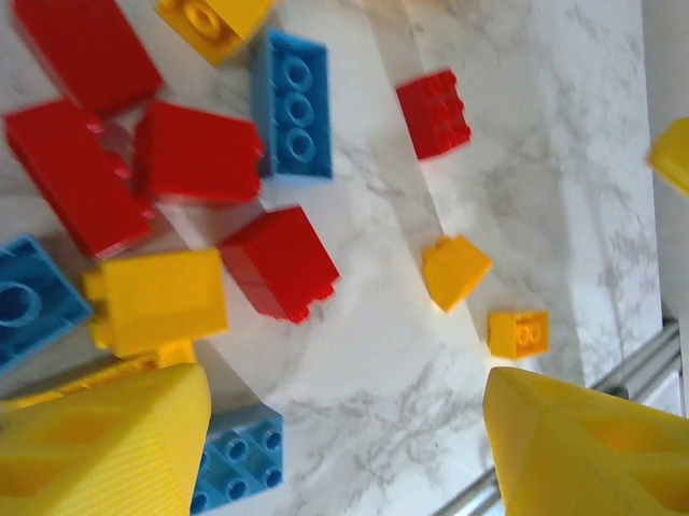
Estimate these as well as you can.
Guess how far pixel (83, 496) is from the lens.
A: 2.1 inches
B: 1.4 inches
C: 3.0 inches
A: 2.1 inches
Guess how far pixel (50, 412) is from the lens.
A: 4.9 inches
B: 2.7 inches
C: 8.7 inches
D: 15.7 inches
B: 2.7 inches
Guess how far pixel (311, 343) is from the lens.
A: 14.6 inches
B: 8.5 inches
B: 8.5 inches
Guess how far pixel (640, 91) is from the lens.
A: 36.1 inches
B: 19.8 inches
B: 19.8 inches
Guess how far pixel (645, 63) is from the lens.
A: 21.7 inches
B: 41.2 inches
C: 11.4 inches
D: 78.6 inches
A: 21.7 inches
